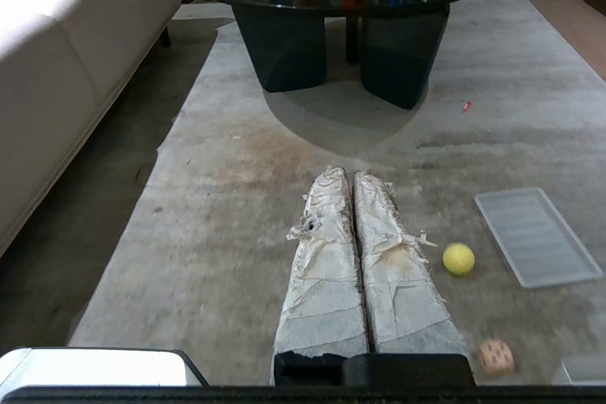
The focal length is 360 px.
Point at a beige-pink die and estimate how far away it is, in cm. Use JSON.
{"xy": [496, 357], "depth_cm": 64.4}
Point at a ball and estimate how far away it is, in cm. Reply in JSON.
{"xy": [458, 258], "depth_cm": 77.7}
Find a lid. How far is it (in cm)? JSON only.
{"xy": [536, 236], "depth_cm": 86.2}
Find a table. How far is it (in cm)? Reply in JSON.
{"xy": [292, 51], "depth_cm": 121.1}
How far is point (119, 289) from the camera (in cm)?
83.0
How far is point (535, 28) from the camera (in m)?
1.58
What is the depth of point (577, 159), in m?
1.03
